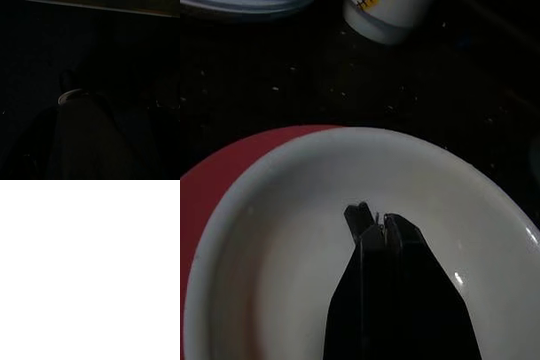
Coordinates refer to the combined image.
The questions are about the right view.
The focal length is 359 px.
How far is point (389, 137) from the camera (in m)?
0.16
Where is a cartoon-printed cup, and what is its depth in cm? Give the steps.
Location: (386, 1)
Edges: (343, 7), (427, 7)
Size in the image = 427 − 343 = 84 px
Actual size ≈ 6.7 cm
Depth = focal length × actual size ÷ size in the image = 359 × 6.7 ÷ 84 = 28.6 cm
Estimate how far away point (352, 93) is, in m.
0.26
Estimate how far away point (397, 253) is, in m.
0.08
